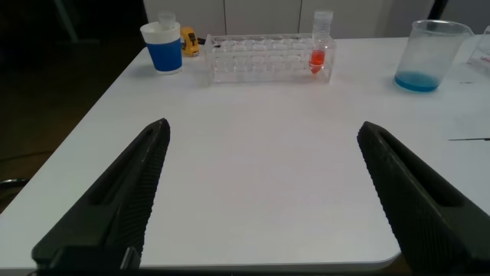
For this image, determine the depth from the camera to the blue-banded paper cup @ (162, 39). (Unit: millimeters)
475 mm
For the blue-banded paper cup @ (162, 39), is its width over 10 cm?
No
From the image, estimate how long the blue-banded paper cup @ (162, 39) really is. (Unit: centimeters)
10.0 cm
